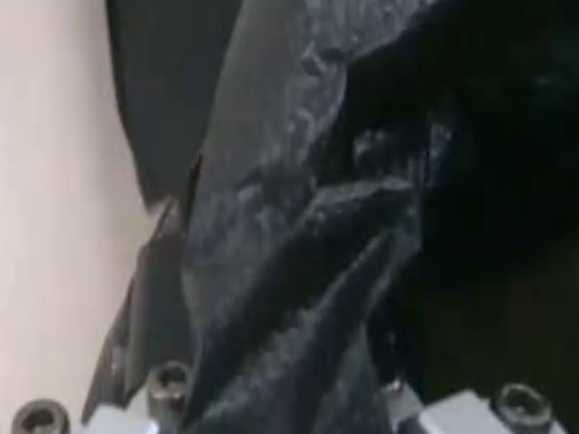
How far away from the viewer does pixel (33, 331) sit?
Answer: 39.6 centimetres
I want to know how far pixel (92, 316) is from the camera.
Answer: 40.4 centimetres
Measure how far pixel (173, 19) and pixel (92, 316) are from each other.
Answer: 16.5 centimetres
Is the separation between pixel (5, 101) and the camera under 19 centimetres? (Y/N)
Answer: N
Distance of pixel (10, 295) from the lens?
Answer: 38.6 centimetres
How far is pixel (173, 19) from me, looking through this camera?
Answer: 29.9 centimetres
